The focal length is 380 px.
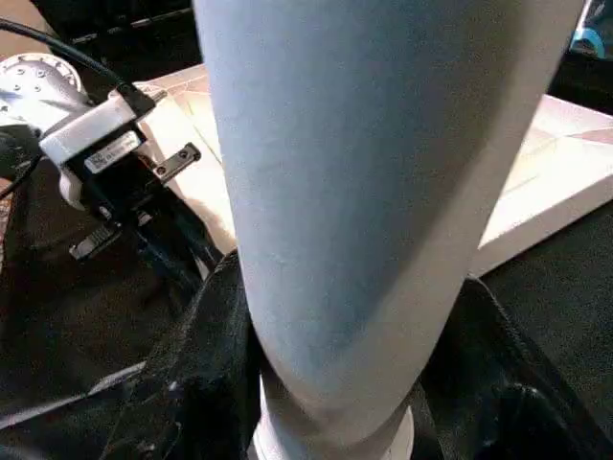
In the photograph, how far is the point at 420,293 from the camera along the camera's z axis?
59 mm

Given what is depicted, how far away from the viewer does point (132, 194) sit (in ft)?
0.79

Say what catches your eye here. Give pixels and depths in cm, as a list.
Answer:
- slanted leg [374,192]: 4.6 cm

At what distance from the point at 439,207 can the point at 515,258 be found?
0.27m

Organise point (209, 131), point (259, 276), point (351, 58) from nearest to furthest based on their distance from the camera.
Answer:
1. point (351, 58)
2. point (259, 276)
3. point (209, 131)

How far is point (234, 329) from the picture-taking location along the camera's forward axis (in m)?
0.07

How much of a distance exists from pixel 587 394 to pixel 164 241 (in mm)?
268

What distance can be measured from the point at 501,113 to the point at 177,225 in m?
0.25

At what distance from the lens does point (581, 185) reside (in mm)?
291

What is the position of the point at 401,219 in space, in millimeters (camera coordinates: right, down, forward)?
(12, -1, 49)

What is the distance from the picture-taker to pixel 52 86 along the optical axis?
0.809 feet

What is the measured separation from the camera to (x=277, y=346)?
0.07 m

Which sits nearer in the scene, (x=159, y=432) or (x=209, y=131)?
(x=159, y=432)

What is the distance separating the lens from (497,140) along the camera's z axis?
0.152 feet

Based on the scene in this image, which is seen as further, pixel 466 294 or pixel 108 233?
pixel 108 233

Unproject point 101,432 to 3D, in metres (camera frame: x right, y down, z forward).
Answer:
(-0.122, 0.121, 0.225)

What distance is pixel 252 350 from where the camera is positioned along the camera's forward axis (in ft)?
0.24

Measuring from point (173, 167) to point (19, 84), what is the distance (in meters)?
0.11
